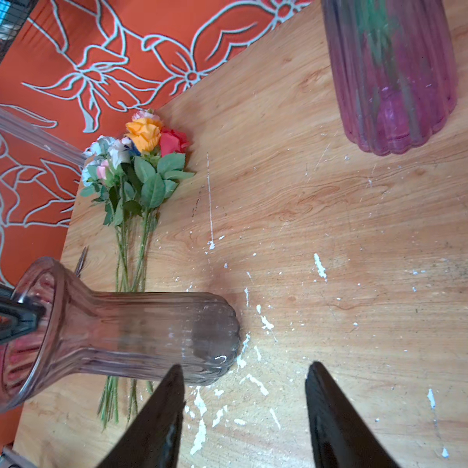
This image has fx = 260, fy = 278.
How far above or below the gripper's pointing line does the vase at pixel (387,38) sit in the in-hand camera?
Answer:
up 4.6 in
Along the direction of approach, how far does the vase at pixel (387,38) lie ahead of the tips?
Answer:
~6.5 in
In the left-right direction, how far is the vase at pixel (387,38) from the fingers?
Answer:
right 4.1 in
